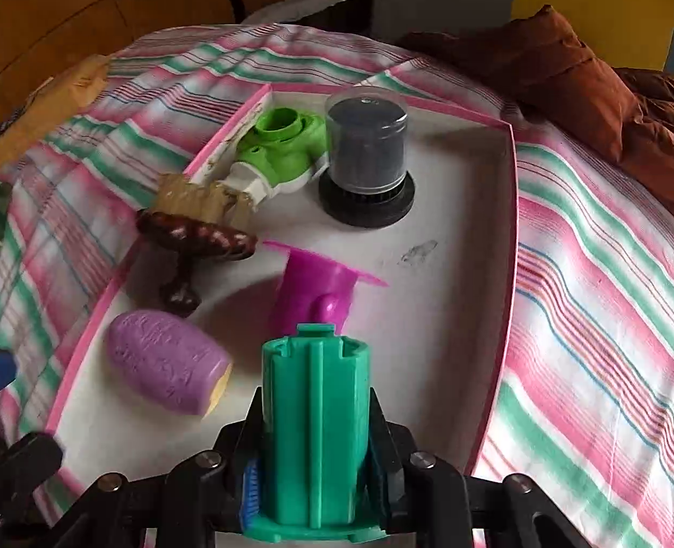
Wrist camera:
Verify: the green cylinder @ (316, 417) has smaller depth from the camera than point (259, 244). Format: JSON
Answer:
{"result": true}
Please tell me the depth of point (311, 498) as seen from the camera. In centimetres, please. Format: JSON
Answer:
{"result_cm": 7.0}
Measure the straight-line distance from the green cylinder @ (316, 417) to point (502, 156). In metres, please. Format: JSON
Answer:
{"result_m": 0.203}
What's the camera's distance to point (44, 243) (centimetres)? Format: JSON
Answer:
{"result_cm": 21.5}
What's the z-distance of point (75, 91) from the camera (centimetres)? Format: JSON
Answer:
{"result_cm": 34.2}
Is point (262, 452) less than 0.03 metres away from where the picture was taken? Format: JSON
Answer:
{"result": false}
